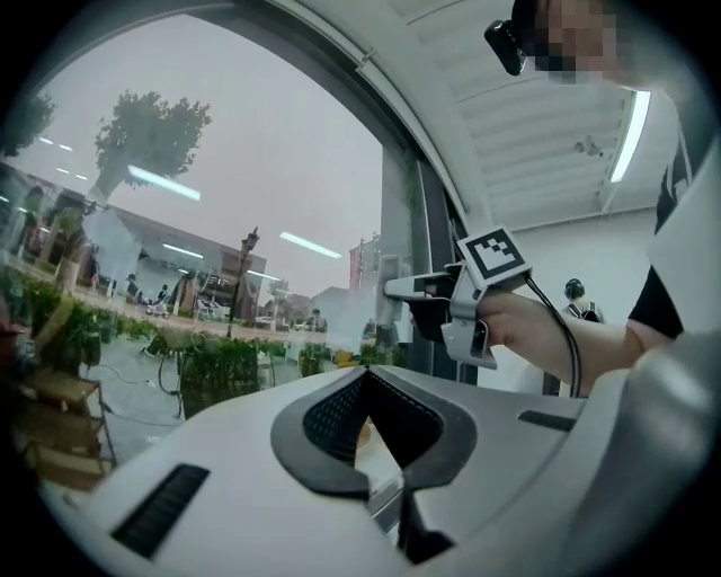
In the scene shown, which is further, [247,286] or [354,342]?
[354,342]

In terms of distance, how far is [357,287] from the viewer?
0.76 metres

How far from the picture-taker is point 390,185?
1.01 meters

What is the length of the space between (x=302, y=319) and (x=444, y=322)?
1.584 feet

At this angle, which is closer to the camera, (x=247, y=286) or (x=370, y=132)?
(x=247, y=286)

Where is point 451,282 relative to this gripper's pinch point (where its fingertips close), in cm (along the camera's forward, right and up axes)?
(8.7, 10.2, 5.8)

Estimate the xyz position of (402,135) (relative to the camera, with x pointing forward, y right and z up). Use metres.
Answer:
(1.009, 0.299, 1.119)

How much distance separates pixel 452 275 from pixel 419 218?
0.94m

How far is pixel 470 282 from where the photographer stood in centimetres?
16.8

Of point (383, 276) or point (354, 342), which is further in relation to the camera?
point (354, 342)

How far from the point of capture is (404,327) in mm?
866

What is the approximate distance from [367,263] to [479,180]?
1.63m

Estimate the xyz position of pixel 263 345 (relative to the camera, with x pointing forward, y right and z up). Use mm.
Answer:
(467, -307, -185)

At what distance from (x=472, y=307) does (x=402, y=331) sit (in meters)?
0.74

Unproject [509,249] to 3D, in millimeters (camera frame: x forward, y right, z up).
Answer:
(151, 161, 40)

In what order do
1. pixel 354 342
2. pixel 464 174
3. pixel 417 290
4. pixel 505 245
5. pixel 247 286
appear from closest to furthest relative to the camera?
pixel 505 245
pixel 417 290
pixel 247 286
pixel 354 342
pixel 464 174

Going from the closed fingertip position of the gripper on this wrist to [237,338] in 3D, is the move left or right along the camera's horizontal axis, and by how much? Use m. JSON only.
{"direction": "left", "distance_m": 0.371}

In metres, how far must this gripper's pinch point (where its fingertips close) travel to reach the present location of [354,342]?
0.61

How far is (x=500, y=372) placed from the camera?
1.34m

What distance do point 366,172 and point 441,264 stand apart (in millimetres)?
662

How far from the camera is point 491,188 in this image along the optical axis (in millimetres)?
1573

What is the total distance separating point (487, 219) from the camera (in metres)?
1.57

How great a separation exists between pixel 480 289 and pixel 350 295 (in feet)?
1.95

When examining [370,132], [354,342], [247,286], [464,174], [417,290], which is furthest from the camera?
[464,174]

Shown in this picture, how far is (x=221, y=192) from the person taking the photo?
1.304ft

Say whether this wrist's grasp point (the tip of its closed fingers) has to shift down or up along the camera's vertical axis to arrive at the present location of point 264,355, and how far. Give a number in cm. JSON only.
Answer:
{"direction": "down", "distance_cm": 16.3}

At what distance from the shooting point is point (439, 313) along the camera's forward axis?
0.703 feet
